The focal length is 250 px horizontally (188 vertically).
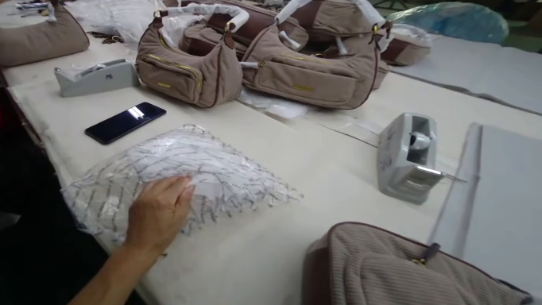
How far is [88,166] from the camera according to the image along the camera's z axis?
46.8 centimetres

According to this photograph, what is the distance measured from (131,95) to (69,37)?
0.479 m

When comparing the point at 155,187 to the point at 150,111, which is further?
the point at 150,111

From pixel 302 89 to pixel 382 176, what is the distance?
0.282m

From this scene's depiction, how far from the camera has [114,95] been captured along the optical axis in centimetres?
61.9

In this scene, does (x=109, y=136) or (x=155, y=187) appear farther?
(x=109, y=136)

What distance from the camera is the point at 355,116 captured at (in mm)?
691

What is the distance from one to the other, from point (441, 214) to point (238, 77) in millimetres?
506

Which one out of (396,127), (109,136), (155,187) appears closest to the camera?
(155,187)

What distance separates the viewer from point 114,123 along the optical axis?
1.791 feet

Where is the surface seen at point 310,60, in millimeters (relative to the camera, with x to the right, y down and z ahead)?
(97, -281, 553)

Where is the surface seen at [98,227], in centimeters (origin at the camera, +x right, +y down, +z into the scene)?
(-26.4, 15.0, 39.5)

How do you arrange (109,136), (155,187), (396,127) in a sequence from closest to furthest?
(155,187) < (109,136) < (396,127)

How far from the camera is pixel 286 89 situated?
1.934 feet

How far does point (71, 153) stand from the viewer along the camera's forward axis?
0.484 metres

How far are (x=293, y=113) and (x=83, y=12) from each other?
1.206 meters

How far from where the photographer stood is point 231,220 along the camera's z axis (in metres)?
0.419

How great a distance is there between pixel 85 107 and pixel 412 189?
0.757 meters

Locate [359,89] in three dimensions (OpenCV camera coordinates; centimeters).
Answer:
(21.2, -20.2, 60.8)

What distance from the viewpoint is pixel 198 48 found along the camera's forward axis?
2.019 ft

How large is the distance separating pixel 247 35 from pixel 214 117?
307 millimetres

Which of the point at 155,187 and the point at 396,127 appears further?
the point at 396,127

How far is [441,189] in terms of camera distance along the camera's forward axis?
22.55 inches
